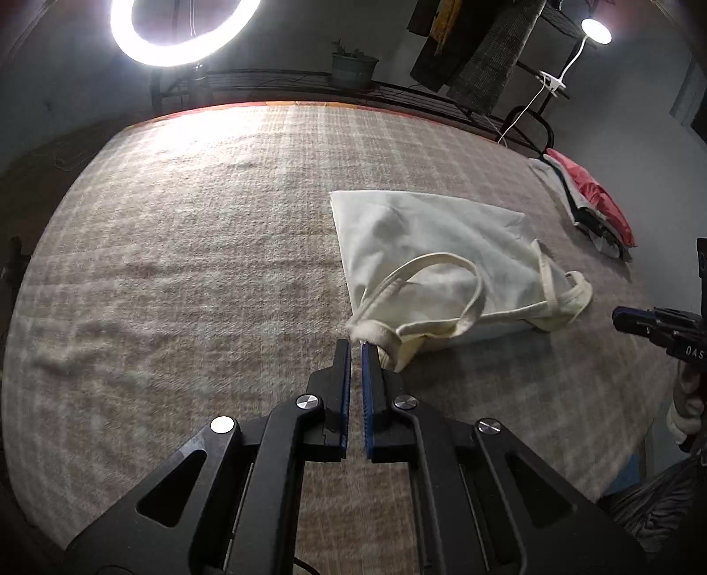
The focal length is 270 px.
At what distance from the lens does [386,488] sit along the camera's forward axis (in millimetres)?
131

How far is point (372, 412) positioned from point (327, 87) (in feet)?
2.945

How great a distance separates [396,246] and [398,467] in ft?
0.521

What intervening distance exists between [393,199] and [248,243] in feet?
0.433

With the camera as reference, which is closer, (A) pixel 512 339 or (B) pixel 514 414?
(B) pixel 514 414

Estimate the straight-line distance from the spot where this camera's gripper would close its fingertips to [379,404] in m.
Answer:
0.053

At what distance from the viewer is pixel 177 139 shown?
0.283 meters

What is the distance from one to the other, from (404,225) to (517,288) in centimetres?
11.4

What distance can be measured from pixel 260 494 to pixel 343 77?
91.8 cm

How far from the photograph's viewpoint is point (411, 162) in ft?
1.062

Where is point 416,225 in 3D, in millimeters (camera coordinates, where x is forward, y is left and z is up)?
(224, -53, 47)

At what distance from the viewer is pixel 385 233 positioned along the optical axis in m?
0.208

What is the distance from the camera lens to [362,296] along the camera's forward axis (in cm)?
18.9

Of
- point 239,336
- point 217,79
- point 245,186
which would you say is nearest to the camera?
point 239,336

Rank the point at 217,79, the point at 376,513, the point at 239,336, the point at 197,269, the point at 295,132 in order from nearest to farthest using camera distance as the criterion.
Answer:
1. the point at 376,513
2. the point at 239,336
3. the point at 197,269
4. the point at 295,132
5. the point at 217,79

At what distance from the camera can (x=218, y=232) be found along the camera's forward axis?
21.0cm

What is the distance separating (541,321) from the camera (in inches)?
7.81

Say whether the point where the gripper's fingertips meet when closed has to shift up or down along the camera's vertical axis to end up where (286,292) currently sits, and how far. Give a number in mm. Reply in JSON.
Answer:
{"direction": "up", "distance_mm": 27}

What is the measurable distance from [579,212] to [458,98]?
1.594 ft

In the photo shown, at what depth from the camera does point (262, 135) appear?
11.96 inches

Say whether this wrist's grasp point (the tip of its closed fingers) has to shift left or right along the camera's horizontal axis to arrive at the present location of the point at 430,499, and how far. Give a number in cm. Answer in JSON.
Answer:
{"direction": "right", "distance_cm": 1.7}

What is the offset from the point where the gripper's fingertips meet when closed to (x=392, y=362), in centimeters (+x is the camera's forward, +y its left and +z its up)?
(1.4, -2.1, -0.9)

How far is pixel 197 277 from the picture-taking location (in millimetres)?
185

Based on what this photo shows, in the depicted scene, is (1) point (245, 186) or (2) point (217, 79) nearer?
(1) point (245, 186)

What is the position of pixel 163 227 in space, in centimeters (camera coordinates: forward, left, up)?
(20.3, 17.6, 5.0)

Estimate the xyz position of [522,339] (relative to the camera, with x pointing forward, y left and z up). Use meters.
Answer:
(0.209, -0.153, -0.052)

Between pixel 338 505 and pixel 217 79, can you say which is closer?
pixel 338 505
